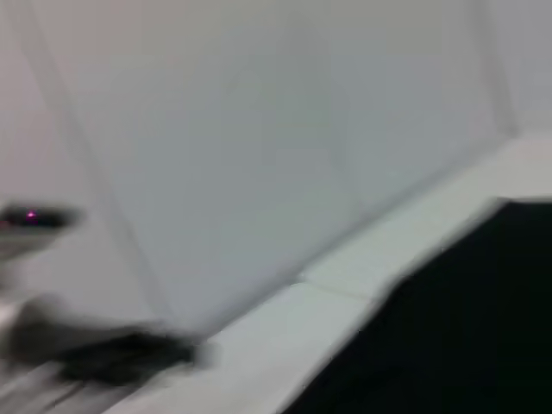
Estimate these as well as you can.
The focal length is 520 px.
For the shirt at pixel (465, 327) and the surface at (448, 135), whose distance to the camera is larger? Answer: The surface at (448, 135).
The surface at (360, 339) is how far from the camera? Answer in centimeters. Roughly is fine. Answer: It's roughly 61 cm from the lens.
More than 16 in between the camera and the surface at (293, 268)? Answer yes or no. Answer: Yes.
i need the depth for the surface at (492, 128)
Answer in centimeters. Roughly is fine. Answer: Roughly 107 cm.
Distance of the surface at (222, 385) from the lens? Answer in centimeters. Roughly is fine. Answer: That's 67 cm.
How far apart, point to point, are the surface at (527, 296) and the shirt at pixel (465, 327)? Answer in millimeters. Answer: My estimate is 76 mm.
